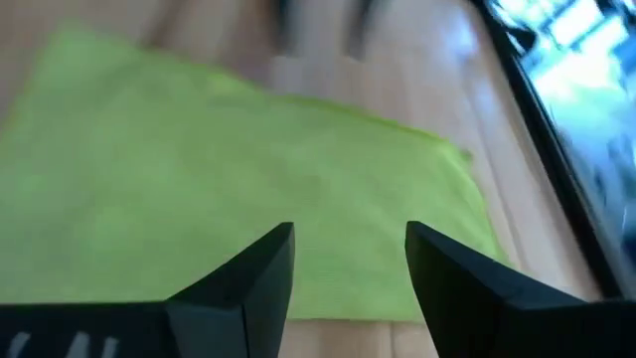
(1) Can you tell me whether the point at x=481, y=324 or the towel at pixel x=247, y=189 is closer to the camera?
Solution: the point at x=481, y=324
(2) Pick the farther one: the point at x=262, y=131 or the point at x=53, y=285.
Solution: the point at x=262, y=131
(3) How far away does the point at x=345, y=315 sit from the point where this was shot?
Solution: roughly 17.5 centimeters
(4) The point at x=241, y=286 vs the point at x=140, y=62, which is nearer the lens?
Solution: the point at x=241, y=286
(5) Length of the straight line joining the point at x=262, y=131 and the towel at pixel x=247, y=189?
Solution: roughly 4.6 centimeters
